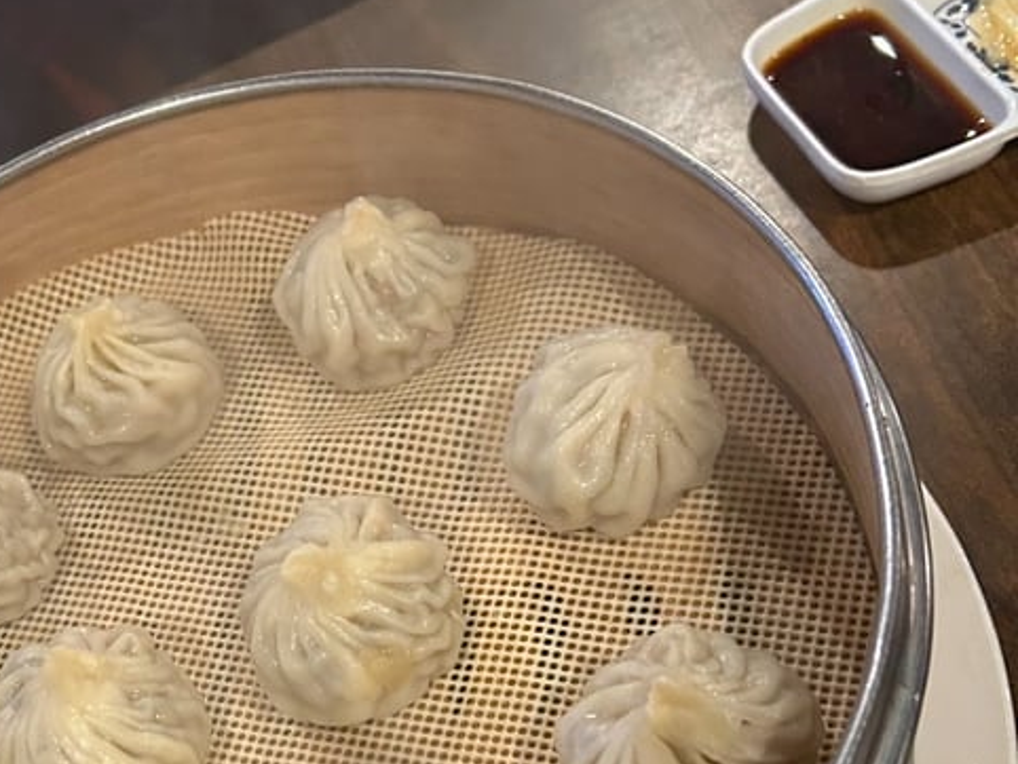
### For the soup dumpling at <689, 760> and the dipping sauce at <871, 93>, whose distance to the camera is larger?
the dipping sauce

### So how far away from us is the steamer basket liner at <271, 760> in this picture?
approximately 455 millimeters

